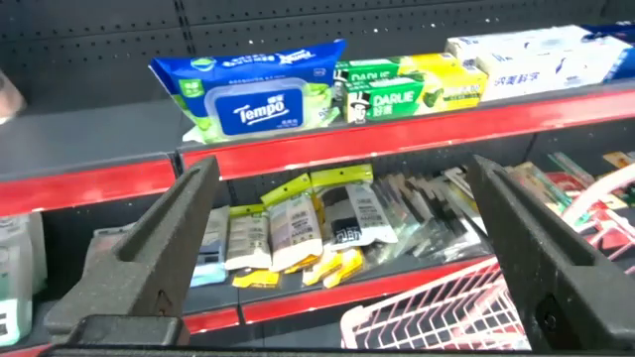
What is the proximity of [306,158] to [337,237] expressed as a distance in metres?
0.415

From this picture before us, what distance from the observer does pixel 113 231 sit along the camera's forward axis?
796mm

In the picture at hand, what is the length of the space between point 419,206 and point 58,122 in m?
0.915

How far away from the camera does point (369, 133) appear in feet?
1.526

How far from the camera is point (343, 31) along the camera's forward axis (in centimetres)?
64.7

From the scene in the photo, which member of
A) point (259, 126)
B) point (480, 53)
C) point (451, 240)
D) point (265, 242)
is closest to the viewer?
point (259, 126)

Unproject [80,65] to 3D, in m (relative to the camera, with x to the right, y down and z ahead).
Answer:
(-0.414, -0.197, 0.568)

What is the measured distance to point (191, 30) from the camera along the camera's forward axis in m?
0.576

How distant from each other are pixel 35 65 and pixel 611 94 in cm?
99.1

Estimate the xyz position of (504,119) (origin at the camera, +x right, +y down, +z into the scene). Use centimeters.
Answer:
(30.5, -9.6, 52.9)

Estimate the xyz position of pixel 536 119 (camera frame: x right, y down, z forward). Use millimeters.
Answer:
(370, -100, 549)

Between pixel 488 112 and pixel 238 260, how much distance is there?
59.1cm

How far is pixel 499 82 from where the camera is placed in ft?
1.667

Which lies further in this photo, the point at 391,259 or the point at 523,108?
the point at 391,259

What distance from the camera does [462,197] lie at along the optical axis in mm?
1100

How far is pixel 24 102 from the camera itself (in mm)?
488

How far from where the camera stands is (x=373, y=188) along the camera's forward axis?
969mm

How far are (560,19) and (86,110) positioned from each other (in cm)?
100.4

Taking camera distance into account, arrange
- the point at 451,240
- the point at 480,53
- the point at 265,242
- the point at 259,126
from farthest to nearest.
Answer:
the point at 451,240, the point at 265,242, the point at 480,53, the point at 259,126

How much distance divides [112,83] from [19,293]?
479 mm

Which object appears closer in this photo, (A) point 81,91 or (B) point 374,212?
(A) point 81,91

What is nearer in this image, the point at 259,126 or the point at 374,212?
the point at 259,126

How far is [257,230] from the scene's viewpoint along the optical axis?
77.4 cm
